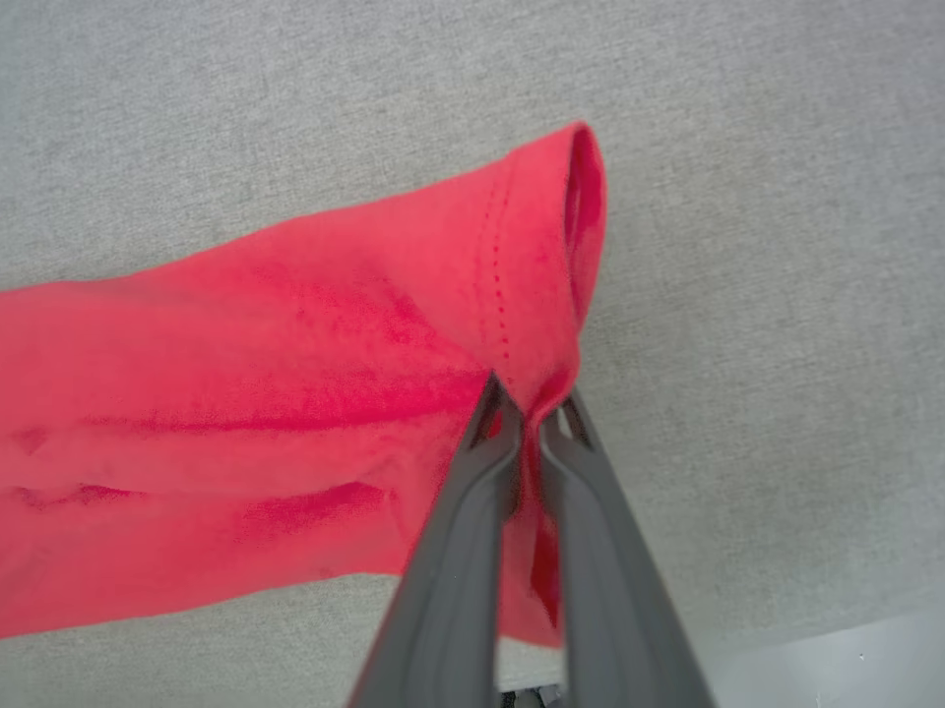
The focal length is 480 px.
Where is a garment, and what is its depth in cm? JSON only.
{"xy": [181, 424], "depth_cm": 18.9}
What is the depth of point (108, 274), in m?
0.196
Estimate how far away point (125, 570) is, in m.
0.201
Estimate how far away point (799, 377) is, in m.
0.175
